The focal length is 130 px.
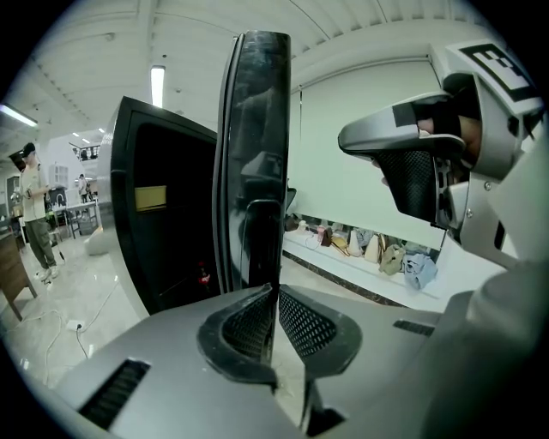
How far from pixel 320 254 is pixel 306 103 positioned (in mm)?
2046

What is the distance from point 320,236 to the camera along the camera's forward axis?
1447 millimetres

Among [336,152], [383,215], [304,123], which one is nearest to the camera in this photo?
[383,215]

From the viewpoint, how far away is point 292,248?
1776 millimetres

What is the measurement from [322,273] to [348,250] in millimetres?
475

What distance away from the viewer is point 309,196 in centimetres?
169.8

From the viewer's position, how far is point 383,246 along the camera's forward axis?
3.374 feet

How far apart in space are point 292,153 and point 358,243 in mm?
1472

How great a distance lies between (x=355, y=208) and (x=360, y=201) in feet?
0.331

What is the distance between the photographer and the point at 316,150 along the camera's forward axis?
1.497 meters

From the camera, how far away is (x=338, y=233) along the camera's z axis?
1532 millimetres

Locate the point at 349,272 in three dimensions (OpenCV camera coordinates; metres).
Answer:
(0.763, 0.535, 1.160)

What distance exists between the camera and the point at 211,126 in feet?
9.759

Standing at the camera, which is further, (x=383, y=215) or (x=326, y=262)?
(x=326, y=262)

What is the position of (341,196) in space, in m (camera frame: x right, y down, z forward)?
(0.769, -0.265, 1.374)

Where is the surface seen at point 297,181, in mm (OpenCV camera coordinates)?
(325, -555, 1801)

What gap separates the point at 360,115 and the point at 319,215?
1.285m

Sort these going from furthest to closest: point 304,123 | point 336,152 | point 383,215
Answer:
point 304,123, point 336,152, point 383,215

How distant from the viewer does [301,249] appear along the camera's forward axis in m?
1.648

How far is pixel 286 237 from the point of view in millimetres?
1827

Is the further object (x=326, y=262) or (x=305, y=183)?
(x=305, y=183)

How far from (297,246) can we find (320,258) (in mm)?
364

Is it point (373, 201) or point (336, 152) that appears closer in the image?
point (373, 201)
